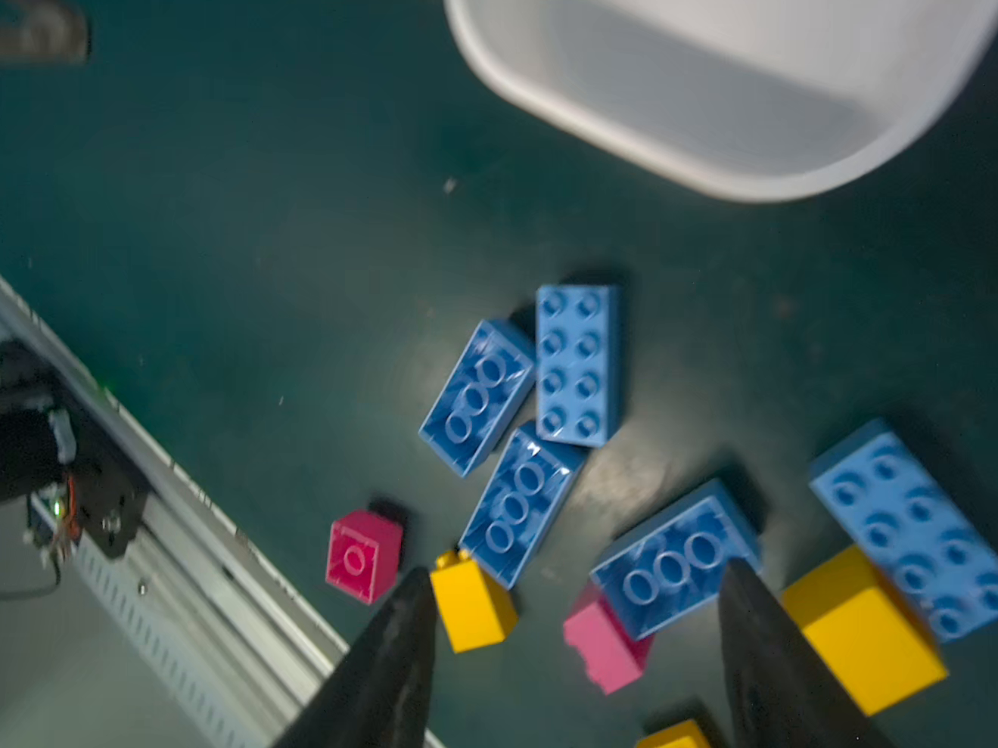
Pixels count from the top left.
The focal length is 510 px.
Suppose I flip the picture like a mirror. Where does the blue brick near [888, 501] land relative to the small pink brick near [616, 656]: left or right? left
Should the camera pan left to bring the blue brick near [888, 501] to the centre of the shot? no
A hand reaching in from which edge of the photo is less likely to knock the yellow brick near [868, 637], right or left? left
